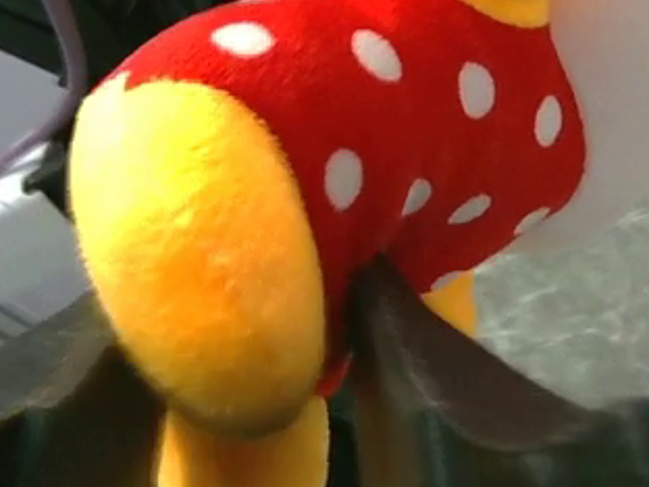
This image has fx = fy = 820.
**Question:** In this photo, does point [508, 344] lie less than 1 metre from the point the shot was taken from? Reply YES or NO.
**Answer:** YES

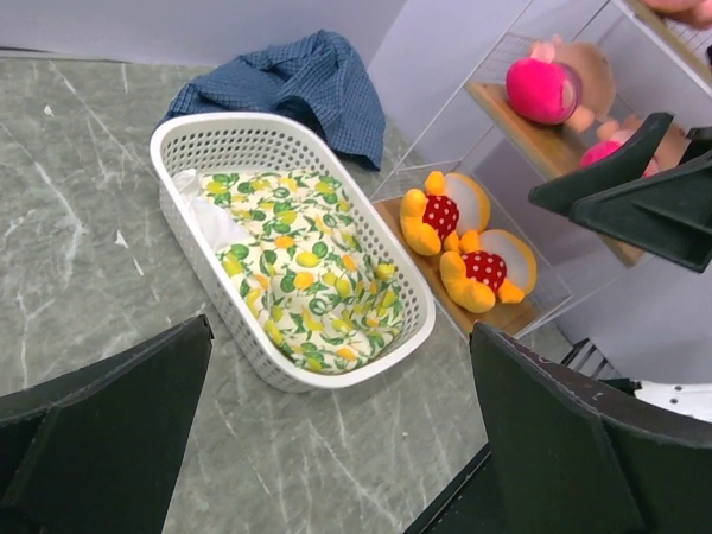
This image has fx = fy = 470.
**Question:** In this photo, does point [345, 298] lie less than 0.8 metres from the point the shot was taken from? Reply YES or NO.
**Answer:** YES

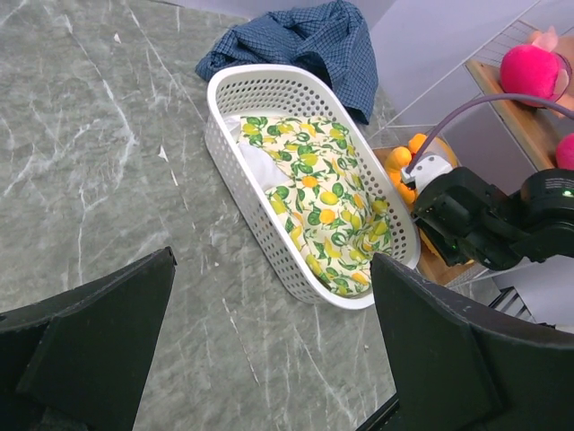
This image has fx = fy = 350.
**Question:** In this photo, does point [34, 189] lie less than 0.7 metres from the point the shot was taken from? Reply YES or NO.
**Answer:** YES

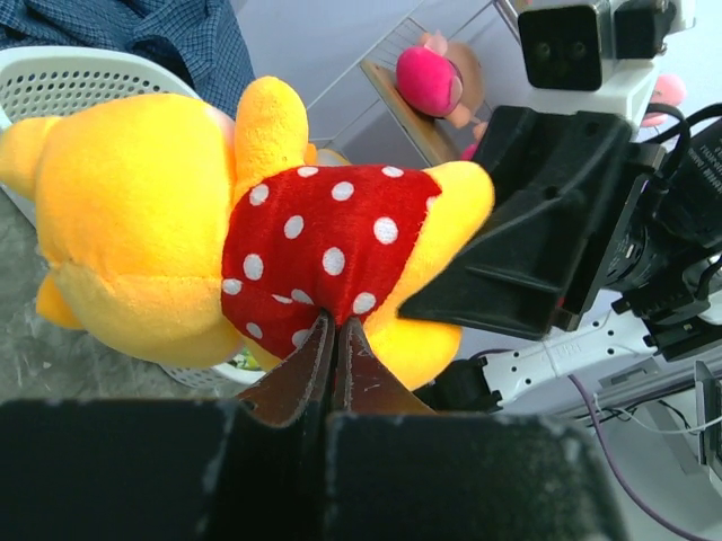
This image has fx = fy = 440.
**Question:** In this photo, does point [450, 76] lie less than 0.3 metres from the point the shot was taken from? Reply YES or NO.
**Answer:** NO

